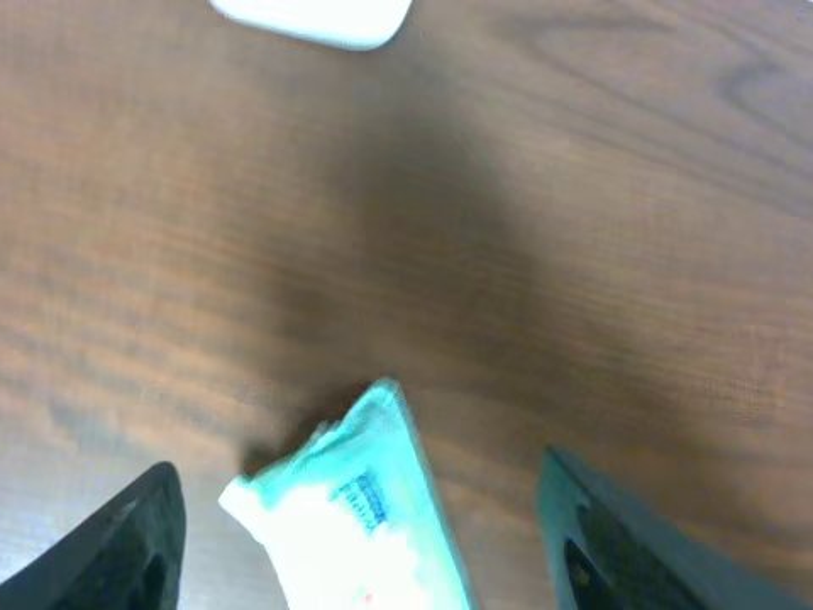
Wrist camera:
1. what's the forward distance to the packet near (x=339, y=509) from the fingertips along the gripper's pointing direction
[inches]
Approximately 2.6 inches
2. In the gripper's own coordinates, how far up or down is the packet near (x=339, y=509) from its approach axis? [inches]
Down by 2.7 inches
